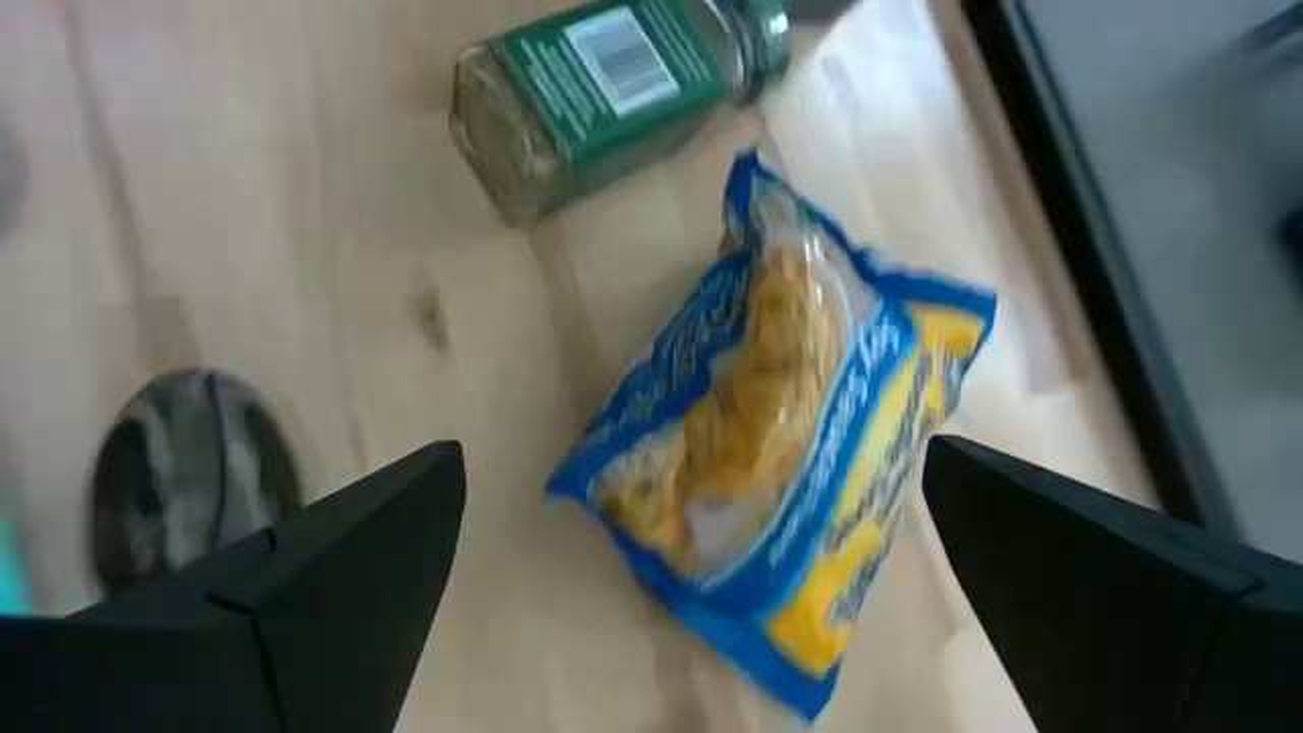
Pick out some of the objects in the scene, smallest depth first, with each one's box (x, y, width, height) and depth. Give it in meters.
- black oval object: [90, 371, 211, 224]; 0.147 m
- blue yellow snack bag: [548, 153, 448, 566]; 0.168 m
- green glass spice jar: [450, 0, 340, 226]; 0.178 m

